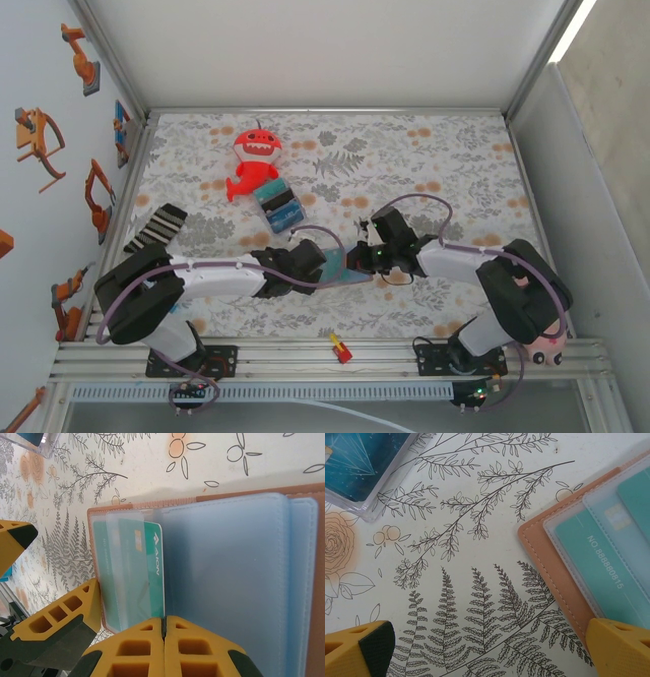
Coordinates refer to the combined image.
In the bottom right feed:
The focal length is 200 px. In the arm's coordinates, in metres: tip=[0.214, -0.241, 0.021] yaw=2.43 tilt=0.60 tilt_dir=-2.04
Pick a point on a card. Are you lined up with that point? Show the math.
Card: pixel (599, 570)
Going straight down, the gripper lands at: (493, 624)
Offset right in the picture ≈ 0.052 m
Offset up in the picture ≈ 0.026 m
Picture right, in the arm's axes = (cos(yaw), sin(yaw)) = (cos(2.43), sin(2.43)) = (-0.757, 0.653)
Picture up, in the arm's axes = (-sin(yaw), cos(yaw)) = (-0.653, -0.757)
Move = offset right × picture right + offset up × picture up = 0.052 × (-0.757, 0.653) + 0.026 × (-0.653, -0.757) = (-0.056, 0.014) m
Target = tip + move = (0.214, -0.241) + (-0.056, 0.014) = (0.158, -0.227) m
Length of the move = √((-0.056)² + 0.014²) = 0.058 m
Lined up (within 0.02 m)? 0.058 ≥ 0.02, so no
